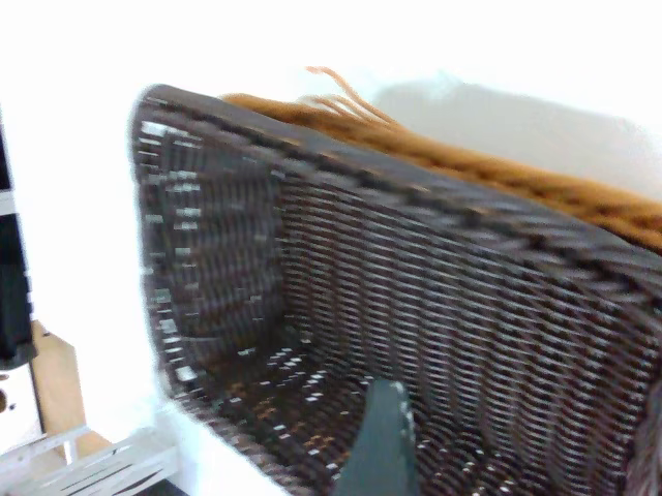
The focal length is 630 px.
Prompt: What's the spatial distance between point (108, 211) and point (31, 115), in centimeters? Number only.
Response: 17.7

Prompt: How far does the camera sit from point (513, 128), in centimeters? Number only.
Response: 34.9

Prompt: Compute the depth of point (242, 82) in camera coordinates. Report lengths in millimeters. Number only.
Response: 496

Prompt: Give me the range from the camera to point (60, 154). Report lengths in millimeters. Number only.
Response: 749

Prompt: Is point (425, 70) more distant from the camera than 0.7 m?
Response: No.

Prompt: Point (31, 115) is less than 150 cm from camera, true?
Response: Yes.

